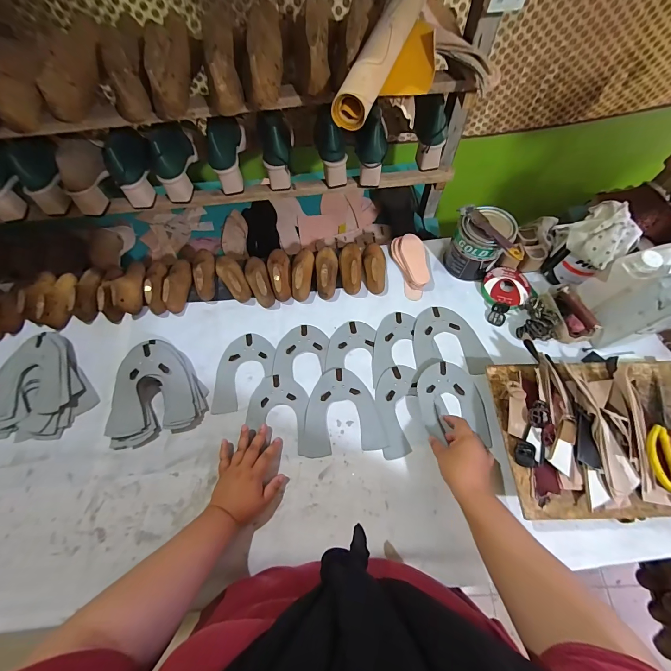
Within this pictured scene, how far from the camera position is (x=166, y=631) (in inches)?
14.84

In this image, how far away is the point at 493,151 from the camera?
1.16 meters

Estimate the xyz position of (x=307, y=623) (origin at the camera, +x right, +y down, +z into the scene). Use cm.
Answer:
(-2.2, 22.7, 24.8)

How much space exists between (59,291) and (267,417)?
1.885ft

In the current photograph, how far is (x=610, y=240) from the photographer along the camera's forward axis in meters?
0.58

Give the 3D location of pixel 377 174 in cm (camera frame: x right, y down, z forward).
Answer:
(9.4, -35.8, 69.8)

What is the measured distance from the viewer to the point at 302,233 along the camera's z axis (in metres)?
0.97

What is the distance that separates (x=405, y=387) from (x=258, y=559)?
399mm

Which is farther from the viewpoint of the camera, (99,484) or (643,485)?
(99,484)

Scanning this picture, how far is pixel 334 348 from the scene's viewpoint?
676mm

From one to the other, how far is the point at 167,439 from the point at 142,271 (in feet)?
1.30

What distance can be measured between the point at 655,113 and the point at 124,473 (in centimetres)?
173.7

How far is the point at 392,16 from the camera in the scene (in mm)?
473

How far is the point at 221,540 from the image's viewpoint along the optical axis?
0.47 metres

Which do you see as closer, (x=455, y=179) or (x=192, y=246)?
(x=192, y=246)

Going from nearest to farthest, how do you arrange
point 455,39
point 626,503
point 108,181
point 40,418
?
point 626,503 < point 455,39 < point 40,418 < point 108,181

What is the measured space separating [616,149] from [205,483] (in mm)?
1582

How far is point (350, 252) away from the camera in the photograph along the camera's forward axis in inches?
28.92

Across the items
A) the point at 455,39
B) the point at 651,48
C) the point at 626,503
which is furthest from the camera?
the point at 651,48

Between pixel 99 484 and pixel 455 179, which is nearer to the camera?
pixel 99 484

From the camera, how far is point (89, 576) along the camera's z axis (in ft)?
1.74

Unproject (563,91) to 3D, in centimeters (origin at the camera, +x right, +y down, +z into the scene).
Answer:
(66.6, -71.2, 91.8)

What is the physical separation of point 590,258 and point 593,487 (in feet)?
1.32
